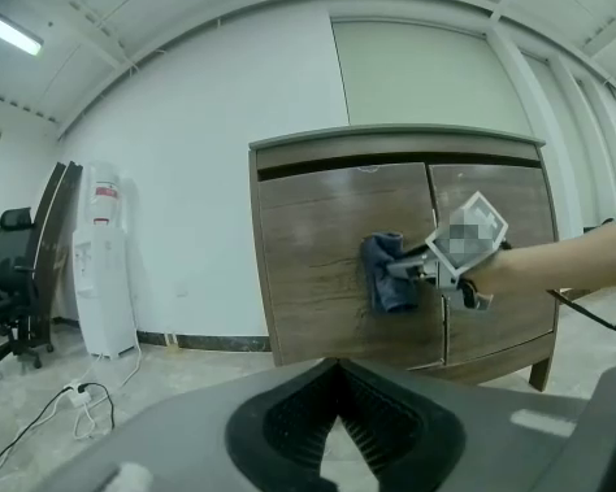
Query: What's the distance to the cloth at (385, 271) from the camera position, in cm?
Result: Around 33.4 centimeters.
Query: The spot at pixel (451, 218) vs the spot at pixel (207, 214): is the first one nearer the camera?
Result: Yes.
Query: Is the spot at pixel (155, 309) or the spot at pixel (265, 268) the nearer one?
Result: The spot at pixel (265, 268).
Query: In terms of distance to the camera, which is greater: the spot at pixel (209, 166) or the spot at pixel (309, 257)?
Result: The spot at pixel (209, 166).
Query: Distance of the spot at pixel (265, 268) relative to the cloth at (385, 271), in cm?
Result: Around 23.8 centimeters.
Query: Give the depth of the spot at pixel (500, 314) relative to the camera. (Unit: cm)
Result: Around 30.2 centimeters.
Query: How far from the spot at pixel (309, 257) is the spot at pixel (155, 309), in cm?
Result: Around 126.9 centimeters.
Query: how far apart the spot at pixel (500, 314) and the spot at pixel (451, 218)
(Unit: cm)
Result: Around 34.6 centimeters.
